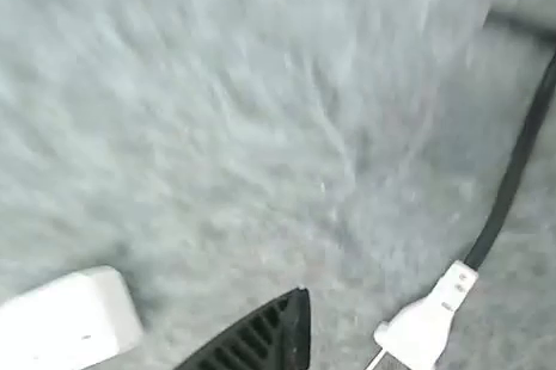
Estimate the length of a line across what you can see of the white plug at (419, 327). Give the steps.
True size: about 1.9 cm
Edge pixels: (395, 317), (447, 340)
Size in the image = sqrt((447 - 395)^2 + (340 - 317)^2) = 57 px
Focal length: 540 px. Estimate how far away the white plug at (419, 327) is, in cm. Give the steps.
Distance = focal length * true size / size in the image = 540 * 1.9 / 57 = 18.0 cm
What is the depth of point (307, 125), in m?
0.19
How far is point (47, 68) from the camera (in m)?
0.19
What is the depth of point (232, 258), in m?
0.19
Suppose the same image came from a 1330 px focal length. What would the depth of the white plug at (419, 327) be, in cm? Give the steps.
Distance = focal length * true size / size in the image = 1330 * 1.9 / 57 = 44.3 cm
